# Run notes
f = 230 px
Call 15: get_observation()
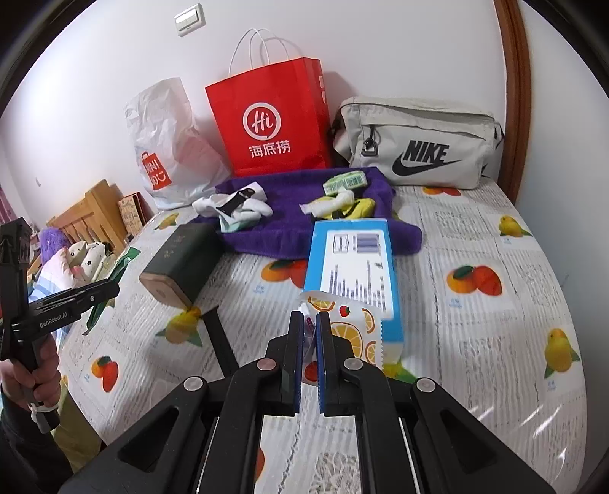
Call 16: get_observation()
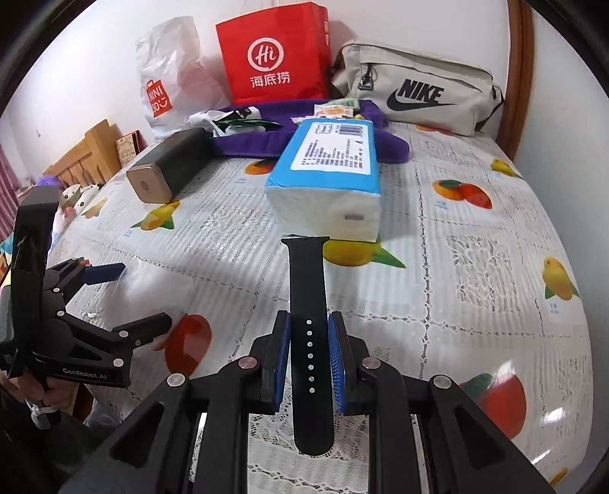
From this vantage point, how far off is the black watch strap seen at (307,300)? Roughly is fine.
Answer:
approx. 13 cm
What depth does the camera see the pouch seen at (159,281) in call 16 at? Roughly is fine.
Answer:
approx. 19 cm
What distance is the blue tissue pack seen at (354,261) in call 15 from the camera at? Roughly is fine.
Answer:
approx. 23 cm
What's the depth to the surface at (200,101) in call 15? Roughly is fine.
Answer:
approx. 49 cm
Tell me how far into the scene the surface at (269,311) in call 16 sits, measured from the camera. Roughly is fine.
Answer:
approx. 16 cm
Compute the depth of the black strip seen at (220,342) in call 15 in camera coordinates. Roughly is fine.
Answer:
approx. 25 cm
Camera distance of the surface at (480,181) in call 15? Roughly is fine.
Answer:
approx. 42 cm
